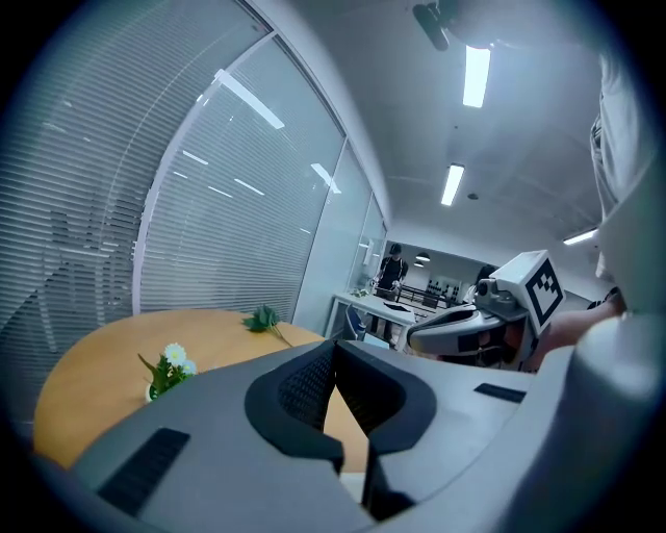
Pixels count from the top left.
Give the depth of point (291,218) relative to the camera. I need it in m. 1.11 m
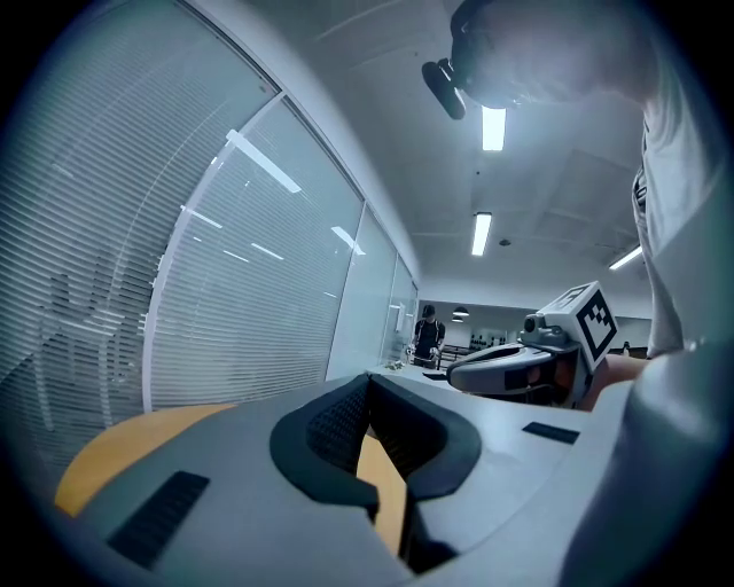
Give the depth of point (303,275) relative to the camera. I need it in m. 1.06 m
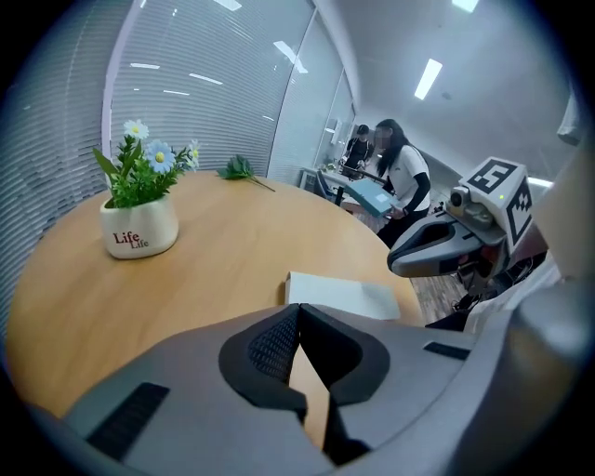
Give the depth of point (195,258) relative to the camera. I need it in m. 0.18 m
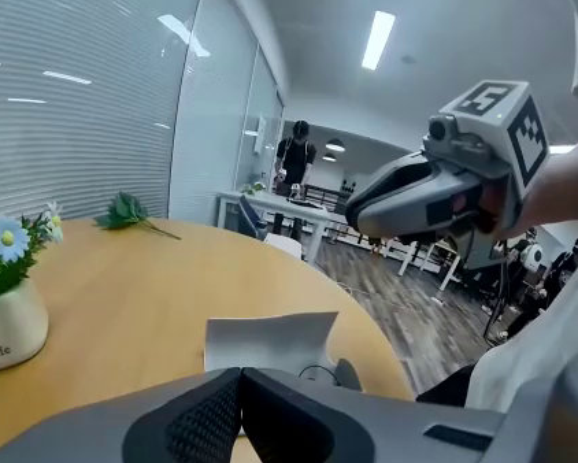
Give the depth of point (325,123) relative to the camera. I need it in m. 4.14 m
